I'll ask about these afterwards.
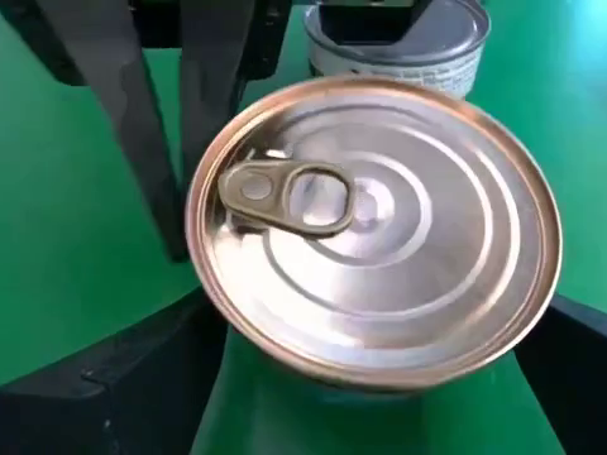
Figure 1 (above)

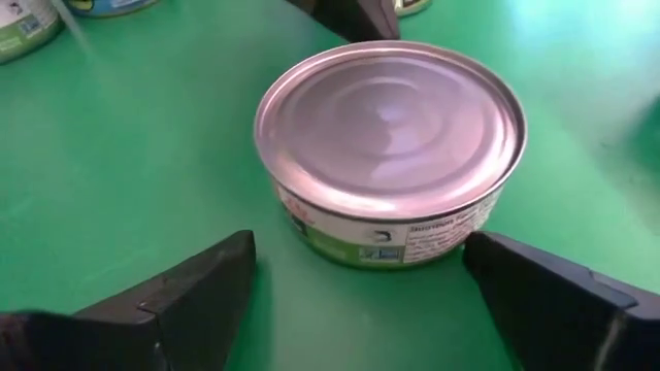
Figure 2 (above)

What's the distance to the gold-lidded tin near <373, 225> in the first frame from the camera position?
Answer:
94 mm
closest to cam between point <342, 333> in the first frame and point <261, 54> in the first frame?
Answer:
Point <342, 333> in the first frame
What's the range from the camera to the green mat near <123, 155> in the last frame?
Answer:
160 mm
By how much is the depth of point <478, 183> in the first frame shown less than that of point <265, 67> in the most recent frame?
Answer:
100 mm
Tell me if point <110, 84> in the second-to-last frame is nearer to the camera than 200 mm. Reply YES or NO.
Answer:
YES
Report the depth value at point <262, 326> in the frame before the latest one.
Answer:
82 mm
